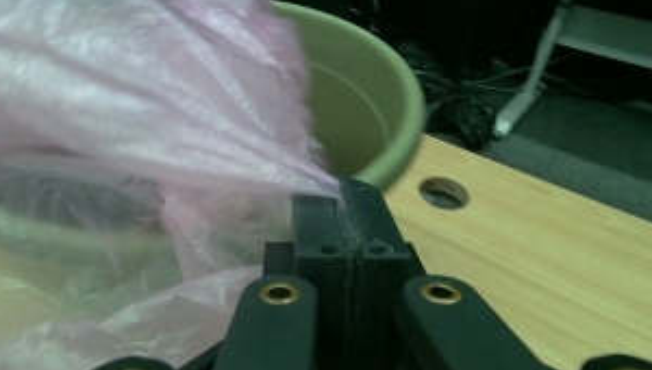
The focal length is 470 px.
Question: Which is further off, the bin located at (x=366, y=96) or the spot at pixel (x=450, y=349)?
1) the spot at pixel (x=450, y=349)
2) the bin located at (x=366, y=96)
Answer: 2

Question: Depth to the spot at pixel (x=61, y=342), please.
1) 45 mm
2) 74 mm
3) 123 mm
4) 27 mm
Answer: 3

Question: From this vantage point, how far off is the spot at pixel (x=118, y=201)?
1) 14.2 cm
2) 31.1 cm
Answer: 1

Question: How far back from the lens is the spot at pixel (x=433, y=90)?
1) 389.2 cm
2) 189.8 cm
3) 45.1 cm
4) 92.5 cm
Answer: 2

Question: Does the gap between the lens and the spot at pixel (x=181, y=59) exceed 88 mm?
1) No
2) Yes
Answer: 2

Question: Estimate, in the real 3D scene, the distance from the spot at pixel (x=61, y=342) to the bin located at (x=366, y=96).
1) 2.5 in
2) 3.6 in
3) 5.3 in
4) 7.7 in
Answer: 4

